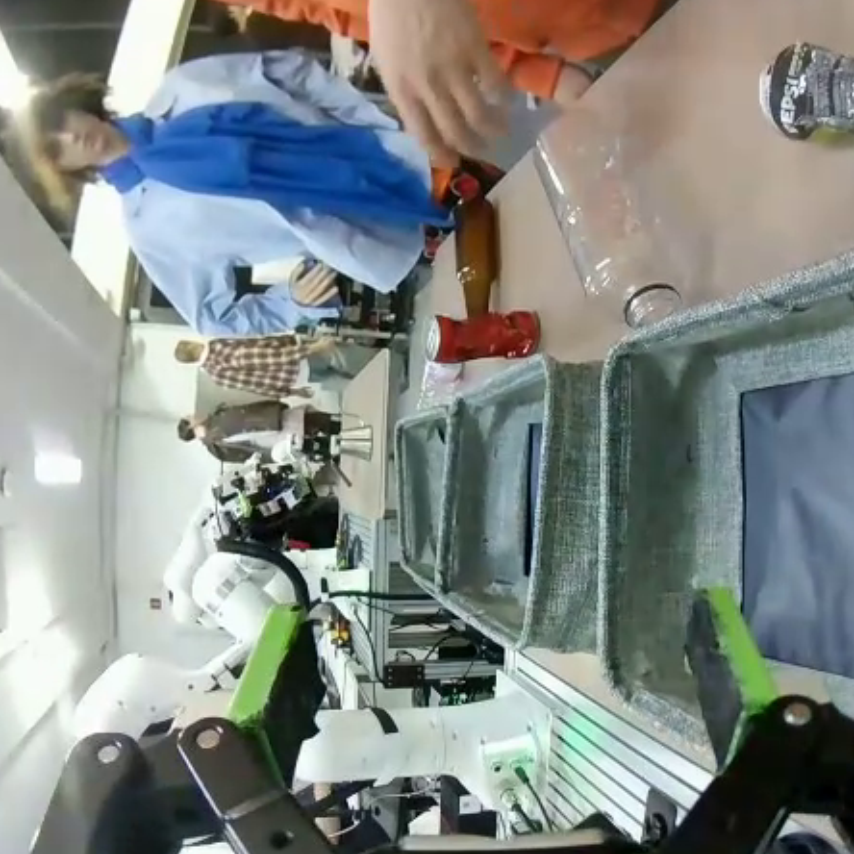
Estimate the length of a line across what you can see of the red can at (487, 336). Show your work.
Physical size: about 12.3 cm
Endpoints: (427, 340), (538, 334)
Size in the image = sqrt((538 - 427)^2 + (340 - 334)^2) = 111 px
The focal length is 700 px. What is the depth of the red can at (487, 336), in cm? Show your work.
Depth = focal length * physical size / size in the image = 700 * 12.3 / 111 = 77.6 cm
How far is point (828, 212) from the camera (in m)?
0.355
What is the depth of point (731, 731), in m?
0.100
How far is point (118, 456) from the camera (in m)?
5.117
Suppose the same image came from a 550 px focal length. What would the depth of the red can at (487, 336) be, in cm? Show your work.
Depth = focal length * physical size / size in the image = 550 * 12.3 / 111 = 60.9 cm
